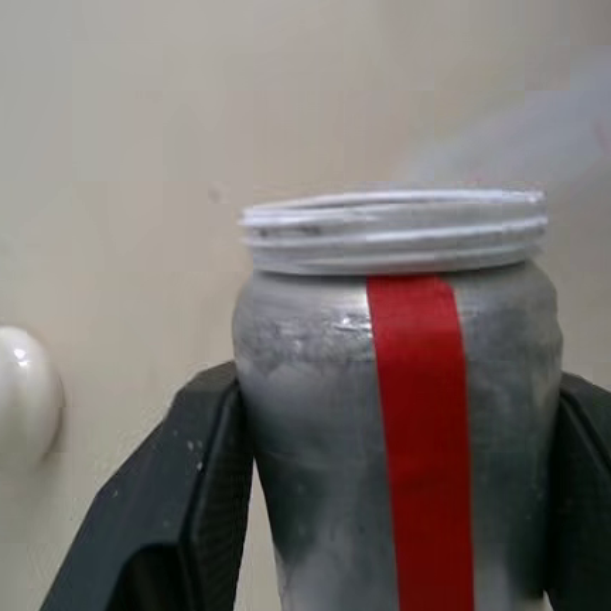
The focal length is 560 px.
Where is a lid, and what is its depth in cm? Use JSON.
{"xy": [382, 232], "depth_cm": 6.6}
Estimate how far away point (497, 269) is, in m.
0.07
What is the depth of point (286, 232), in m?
0.07
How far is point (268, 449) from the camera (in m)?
0.08
